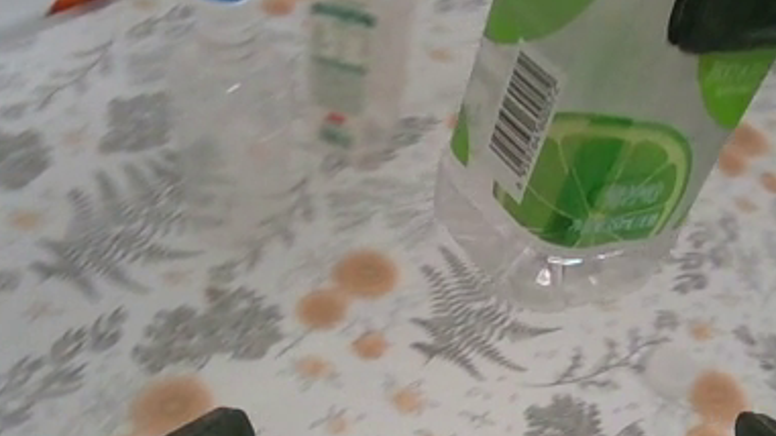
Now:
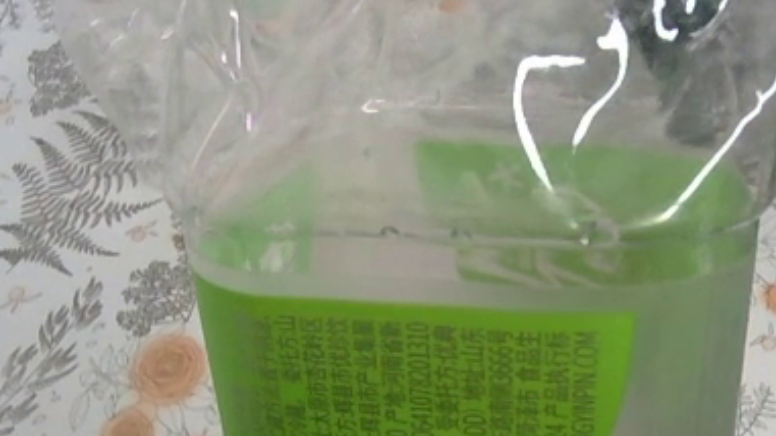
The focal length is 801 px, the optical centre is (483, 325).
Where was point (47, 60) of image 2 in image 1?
[127, 108]
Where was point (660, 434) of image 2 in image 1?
moved
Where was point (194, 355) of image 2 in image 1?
[200, 402]
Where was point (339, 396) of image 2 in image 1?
moved
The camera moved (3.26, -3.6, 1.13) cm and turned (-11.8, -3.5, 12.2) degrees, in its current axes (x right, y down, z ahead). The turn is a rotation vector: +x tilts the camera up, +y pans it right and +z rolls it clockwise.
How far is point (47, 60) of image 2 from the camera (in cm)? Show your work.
Same point in image 1: (127, 108)
Lens distortion: small
Without the rotation = (127, 108) rotated by (11.8, 3.5, -12.2) degrees = (105, 10)
Parallax in x = 105 − 47 = 58 px
Pixels from centre = 105 − 483 = -378 px
Depth = (focal length × move right − pixels from centre × move ahead) ÷ parallax = (801 × 3.26 − (-378) × 1.13) ÷ 58 = (2611.26 − (-427.14)) ÷ 58 = 3038.4 ÷ 58 = 52.4 cm
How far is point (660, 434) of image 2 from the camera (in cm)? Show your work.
Same point in image 1: it moved, so can't triangulate
Depth ≈ 6.7 cm
